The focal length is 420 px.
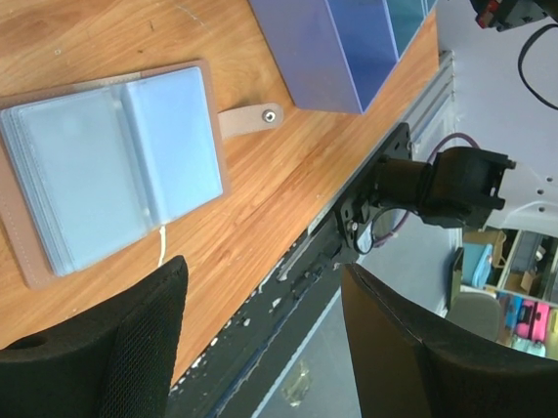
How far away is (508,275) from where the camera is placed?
4.319 m

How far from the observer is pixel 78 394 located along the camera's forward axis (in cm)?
6.1

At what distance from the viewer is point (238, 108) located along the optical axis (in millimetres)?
333

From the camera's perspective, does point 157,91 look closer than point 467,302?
Yes

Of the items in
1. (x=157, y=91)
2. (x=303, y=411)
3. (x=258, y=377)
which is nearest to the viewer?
(x=157, y=91)

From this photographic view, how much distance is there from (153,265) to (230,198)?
0.281 feet

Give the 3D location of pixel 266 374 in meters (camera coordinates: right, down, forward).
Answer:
(-0.014, 0.172, 0.436)

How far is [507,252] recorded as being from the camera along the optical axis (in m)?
4.421

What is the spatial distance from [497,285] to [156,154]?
467.9cm

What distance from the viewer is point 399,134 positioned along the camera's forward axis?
1.905 ft

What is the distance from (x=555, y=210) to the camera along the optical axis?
428mm

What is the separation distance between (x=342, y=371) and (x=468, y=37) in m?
0.556

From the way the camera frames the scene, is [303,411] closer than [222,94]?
No

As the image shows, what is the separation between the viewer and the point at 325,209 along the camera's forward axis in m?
0.478

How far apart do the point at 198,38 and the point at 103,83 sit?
3.28 inches

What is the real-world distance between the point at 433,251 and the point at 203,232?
614 millimetres

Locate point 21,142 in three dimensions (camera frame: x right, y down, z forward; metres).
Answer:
(-0.129, -0.034, 0.207)

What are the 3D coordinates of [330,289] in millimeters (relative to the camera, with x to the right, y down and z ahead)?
(62, 98, 513)

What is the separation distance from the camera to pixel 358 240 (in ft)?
1.750

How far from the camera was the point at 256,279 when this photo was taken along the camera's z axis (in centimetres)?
39.9

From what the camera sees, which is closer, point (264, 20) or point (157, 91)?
point (157, 91)

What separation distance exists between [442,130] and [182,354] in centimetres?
59.7

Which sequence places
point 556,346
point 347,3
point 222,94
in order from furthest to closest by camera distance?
point 556,346, point 347,3, point 222,94
